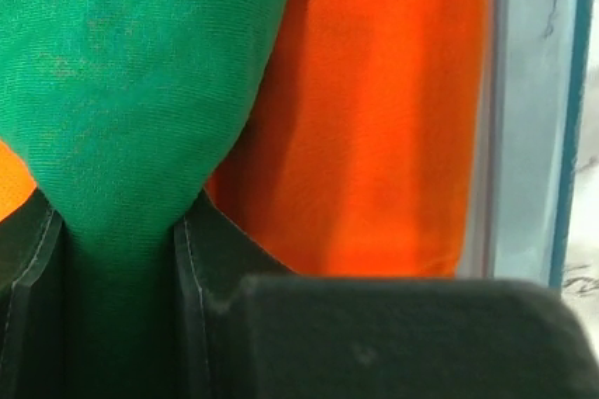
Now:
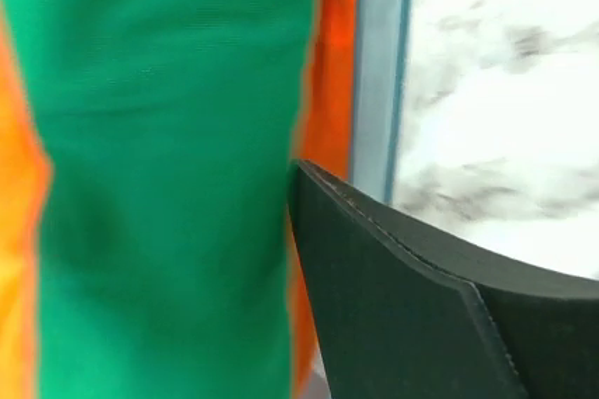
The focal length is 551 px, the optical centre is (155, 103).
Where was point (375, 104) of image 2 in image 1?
[501, 169]
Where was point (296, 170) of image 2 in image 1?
on the gripper
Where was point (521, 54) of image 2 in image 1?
out of view
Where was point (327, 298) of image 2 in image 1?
on the gripper
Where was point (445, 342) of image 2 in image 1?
on the gripper
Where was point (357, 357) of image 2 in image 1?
on the gripper
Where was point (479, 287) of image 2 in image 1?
on the gripper
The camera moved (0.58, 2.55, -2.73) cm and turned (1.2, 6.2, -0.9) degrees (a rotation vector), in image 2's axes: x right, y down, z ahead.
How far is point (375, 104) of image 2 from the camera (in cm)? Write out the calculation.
Match in image 1: (501, 169)
Lens distortion: small
Corrected for the turn = (501, 169) rotated by (-1.2, -6.2, 0.9) degrees = (423, 181)
Shift in y = 181 − 104 = 77 px
Pixels from centre = 181 − 103 = 78 px
Depth = (focal length × move down − pixels from centre × move ahead) / shift = (551 × 2.55 − 78 × (-2.73)) / 77 = (1405.05 − (-212.94)) / 77 = 1617.99 / 77 = 21.0 cm
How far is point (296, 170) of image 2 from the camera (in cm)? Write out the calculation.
Match in image 1: it moves with the camera, so can't triangulate
Estimated depth ≈ 14.4 cm
